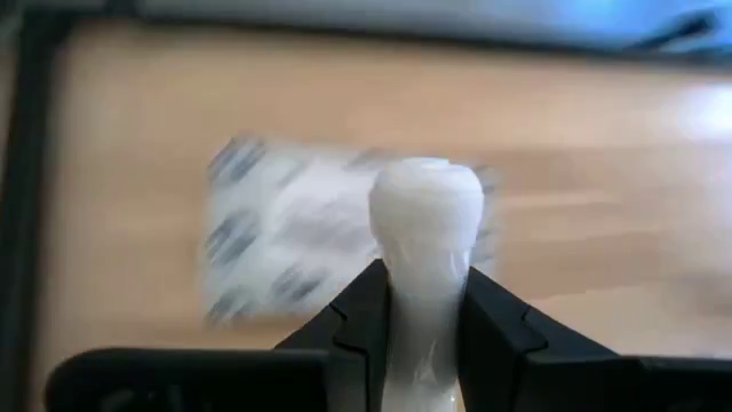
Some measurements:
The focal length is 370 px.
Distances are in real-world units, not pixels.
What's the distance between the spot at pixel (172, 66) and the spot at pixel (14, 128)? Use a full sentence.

A straight line from the spot at pixel (172, 66) to the spot at pixel (14, 128) would be 11.0 cm long.

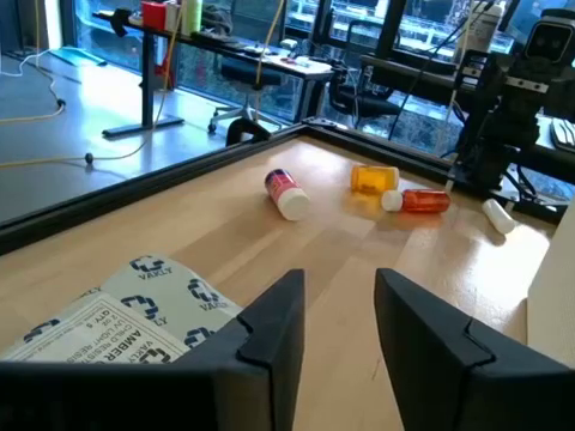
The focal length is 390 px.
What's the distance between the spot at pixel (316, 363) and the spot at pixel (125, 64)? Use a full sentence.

A straight line from the spot at pixel (316, 363) to the spot at pixel (125, 64) would be 491.8 cm long.

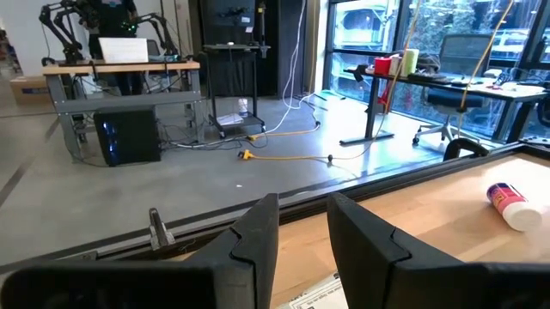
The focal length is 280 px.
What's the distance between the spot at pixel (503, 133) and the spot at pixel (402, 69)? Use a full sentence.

A straight line from the spot at pixel (503, 133) to the spot at pixel (402, 69) would be 163.5 cm long.

